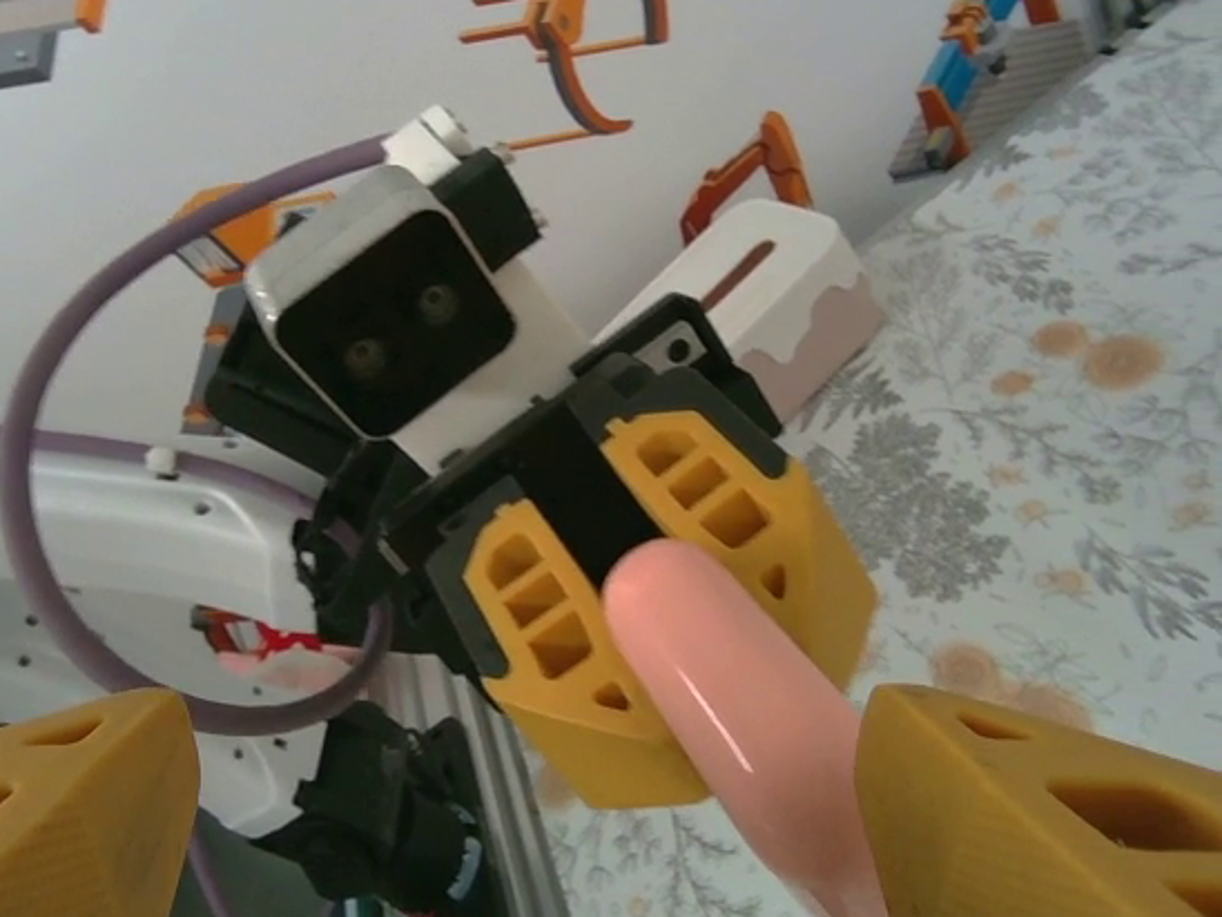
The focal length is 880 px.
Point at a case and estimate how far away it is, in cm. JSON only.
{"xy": [743, 717], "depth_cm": 11.4}
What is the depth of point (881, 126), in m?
0.732
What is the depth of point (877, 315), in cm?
61.5
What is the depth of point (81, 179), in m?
0.606
